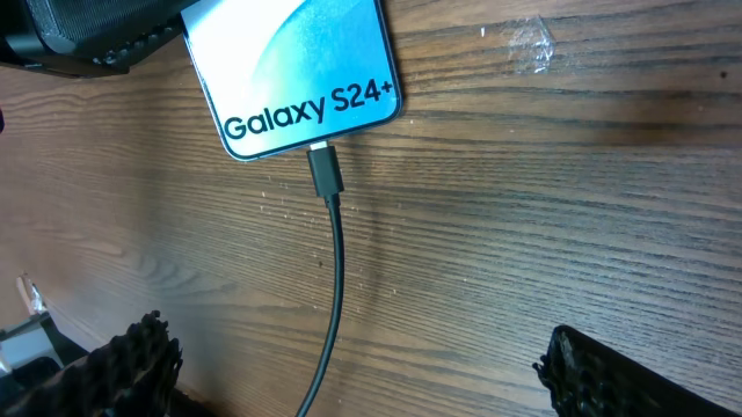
In the tool frame, the up-or-down offset from the tool line to the phone is 0.063 meters up.
To line the gripper up with the phone, it needs to move 0.030 meters left.
Along the gripper's pointing direction, the phone lies ahead of the fingertips by 0.086 meters.
